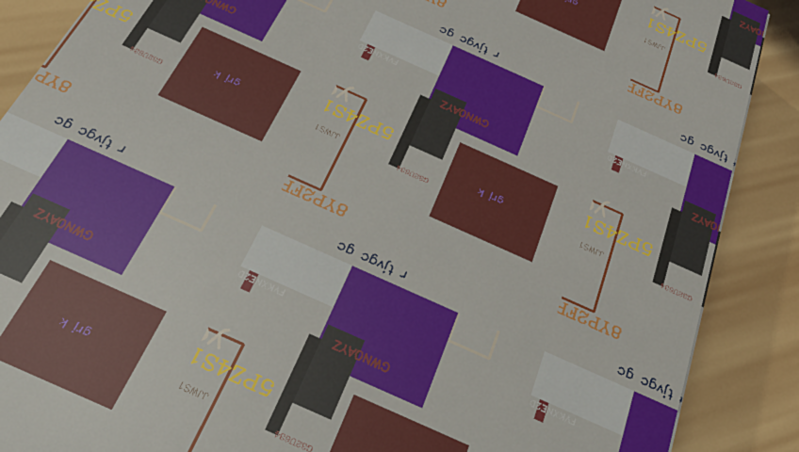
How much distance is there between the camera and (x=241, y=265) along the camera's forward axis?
0.185 m

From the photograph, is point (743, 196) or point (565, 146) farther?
point (743, 196)

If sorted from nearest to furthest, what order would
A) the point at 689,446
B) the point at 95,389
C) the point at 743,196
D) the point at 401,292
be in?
the point at 95,389 → the point at 401,292 → the point at 689,446 → the point at 743,196

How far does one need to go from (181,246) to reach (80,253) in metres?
0.020

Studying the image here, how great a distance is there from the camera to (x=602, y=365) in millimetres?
192

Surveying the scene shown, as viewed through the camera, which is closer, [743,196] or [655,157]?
[655,157]

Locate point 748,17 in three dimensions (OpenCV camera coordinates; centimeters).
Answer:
(9.7, -5.8, 24.7)

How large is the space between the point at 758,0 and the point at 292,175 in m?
0.172

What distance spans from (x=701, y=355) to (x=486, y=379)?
0.068 meters

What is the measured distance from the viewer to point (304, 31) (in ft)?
0.701

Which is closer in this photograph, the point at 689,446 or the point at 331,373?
the point at 331,373

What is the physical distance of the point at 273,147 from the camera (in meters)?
0.198

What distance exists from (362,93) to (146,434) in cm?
9.1

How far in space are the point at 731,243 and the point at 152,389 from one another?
0.155 m

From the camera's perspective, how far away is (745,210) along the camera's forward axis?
24.4 centimetres

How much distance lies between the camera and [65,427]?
164 millimetres

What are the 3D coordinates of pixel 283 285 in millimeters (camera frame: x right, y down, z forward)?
(-24, 12, 185)

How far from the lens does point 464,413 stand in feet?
0.594

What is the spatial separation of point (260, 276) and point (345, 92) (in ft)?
0.166

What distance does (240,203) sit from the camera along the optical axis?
191 millimetres

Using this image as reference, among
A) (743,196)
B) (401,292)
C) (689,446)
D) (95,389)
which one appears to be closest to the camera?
(95,389)

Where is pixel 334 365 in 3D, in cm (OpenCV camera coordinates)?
(-1.3, 2.8, 18.0)

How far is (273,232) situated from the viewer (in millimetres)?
190
